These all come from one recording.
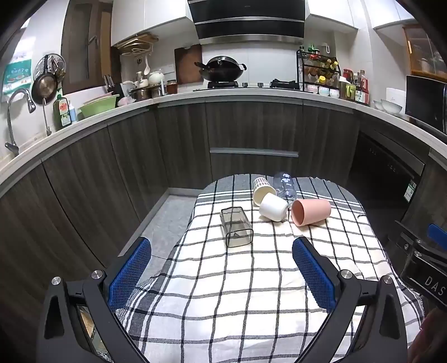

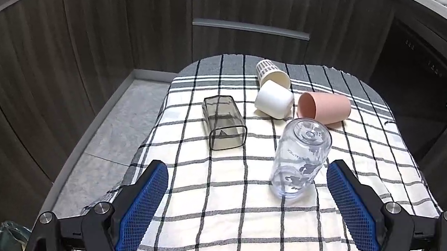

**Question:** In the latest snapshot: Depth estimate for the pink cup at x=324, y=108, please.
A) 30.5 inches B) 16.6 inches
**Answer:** B

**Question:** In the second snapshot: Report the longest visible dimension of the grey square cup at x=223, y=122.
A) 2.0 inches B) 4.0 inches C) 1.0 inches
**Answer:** B

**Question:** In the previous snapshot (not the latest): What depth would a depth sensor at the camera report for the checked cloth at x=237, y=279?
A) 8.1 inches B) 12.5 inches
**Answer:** B

